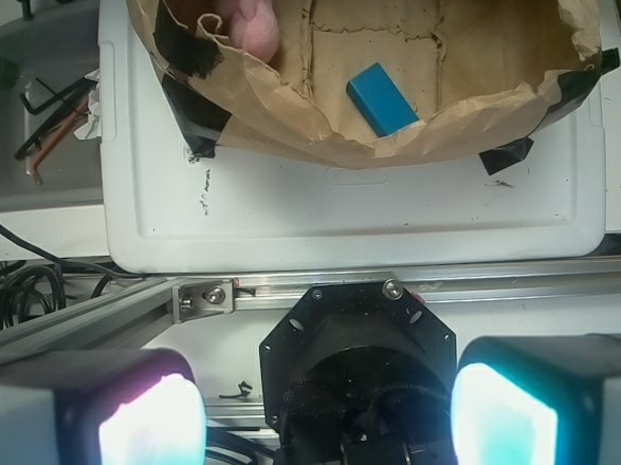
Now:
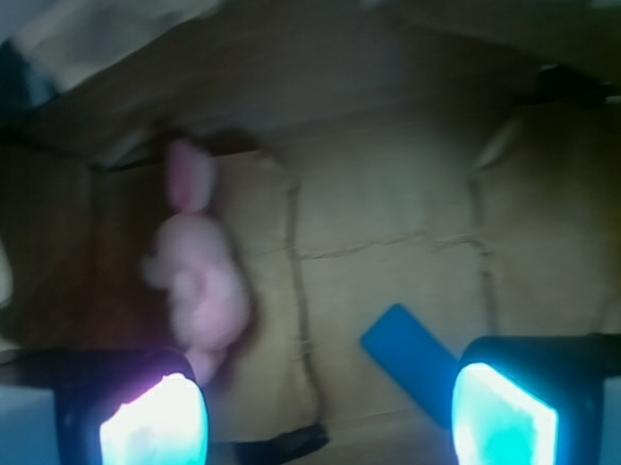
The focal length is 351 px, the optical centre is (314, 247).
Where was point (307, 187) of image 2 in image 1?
out of view
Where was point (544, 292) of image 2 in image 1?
[476, 77]
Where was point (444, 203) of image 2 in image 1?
[417, 10]
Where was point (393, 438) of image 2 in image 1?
[360, 156]
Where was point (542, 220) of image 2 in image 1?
[481, 31]
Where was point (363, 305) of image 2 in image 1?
[353, 67]
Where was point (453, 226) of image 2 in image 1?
[421, 25]
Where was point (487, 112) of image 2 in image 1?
out of view
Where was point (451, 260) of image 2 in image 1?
[416, 47]
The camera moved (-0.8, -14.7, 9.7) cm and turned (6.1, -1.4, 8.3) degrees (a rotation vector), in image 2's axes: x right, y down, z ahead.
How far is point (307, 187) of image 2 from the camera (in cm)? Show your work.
In image 1: out of view, so can't triangulate
Depth by eye: about 19.0 cm
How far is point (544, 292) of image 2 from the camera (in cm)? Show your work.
In image 1: (476, 77)
Lens distortion: too large to triangulate
Depth by eye: about 18.3 cm
